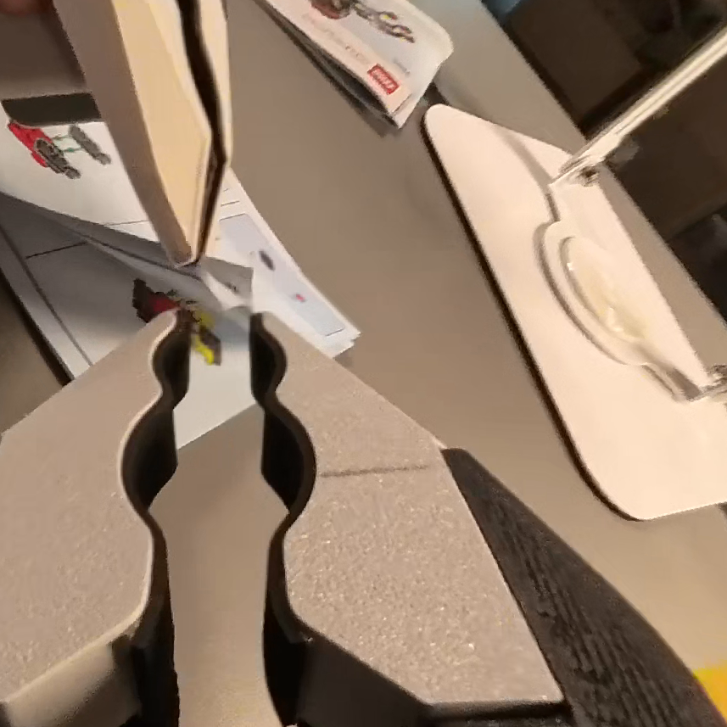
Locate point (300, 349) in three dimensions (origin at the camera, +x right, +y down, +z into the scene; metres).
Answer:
(-0.011, -0.002, 0.120)

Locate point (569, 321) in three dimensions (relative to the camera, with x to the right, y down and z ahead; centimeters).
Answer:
(9.4, -1.9, 35.4)

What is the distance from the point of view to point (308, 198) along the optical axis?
268 millimetres

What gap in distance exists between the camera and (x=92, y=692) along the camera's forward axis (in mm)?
64

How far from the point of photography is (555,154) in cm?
45.7

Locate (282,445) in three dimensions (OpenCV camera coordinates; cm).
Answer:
(-1.2, 1.2, 10.2)

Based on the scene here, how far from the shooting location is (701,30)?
249.8 centimetres

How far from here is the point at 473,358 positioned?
0.957 ft

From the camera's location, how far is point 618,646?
75 millimetres

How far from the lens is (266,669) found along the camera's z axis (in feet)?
0.511

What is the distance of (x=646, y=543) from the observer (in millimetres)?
309

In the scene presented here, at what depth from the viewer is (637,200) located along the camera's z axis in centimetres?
268.1
